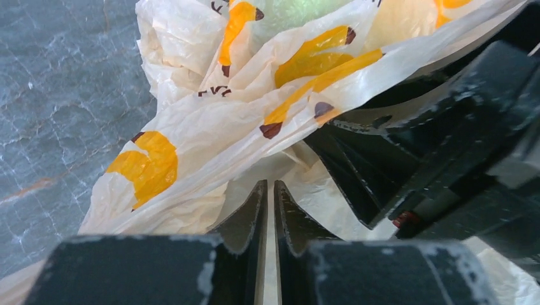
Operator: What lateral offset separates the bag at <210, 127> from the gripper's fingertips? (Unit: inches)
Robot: 1.1 inches left to line up with the bag at <210, 127>.
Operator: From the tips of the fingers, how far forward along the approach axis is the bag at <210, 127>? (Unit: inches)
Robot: 0.3 inches ahead.
